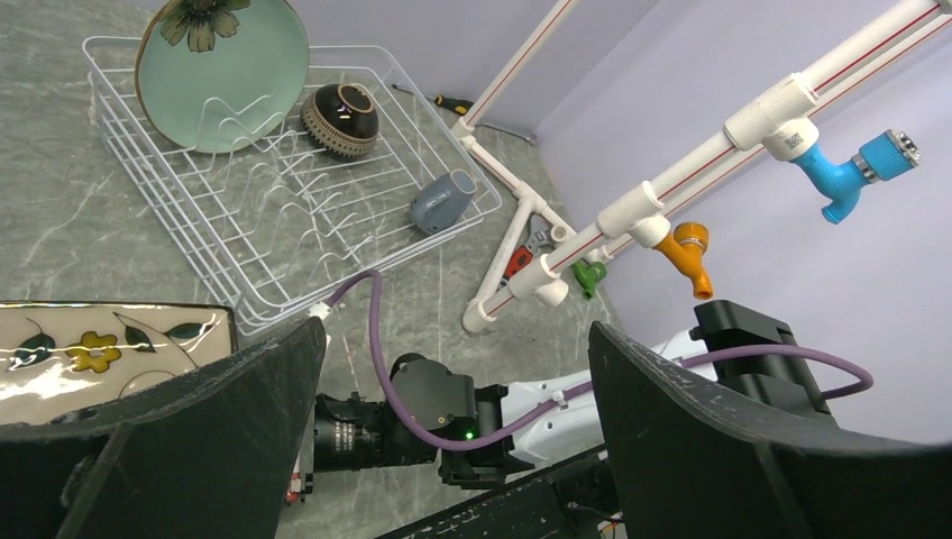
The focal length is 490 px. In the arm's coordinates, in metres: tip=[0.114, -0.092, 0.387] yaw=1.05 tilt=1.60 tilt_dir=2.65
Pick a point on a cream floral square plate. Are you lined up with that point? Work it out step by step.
Cream floral square plate: at (88, 353)
Spot straight below the gripper: below the picture
Gap right in the picture ≈ -0.119 m
Gap up in the picture ≈ 0.113 m
Picture right, in the arm's axes = (cos(yaw), sin(yaw)) = (cos(1.05), sin(1.05)) = (0.498, 0.867)
Picture up, in the arm's axes = (-sin(yaw), cos(yaw)) = (-0.867, 0.498)
Move = gap right · picture right + gap up · picture up = -0.119 · (0.498, 0.867) + 0.113 · (-0.867, 0.498) = (-0.157, -0.047) m
New position = tip + move = (0.114, -0.092) + (-0.157, -0.047) = (-0.043, -0.139) m
Length of the move = √((-0.157)² + (-0.047)²) = 0.164 m
Lined up (within 0.02 m)? 0.164 ≥ 0.02, so no
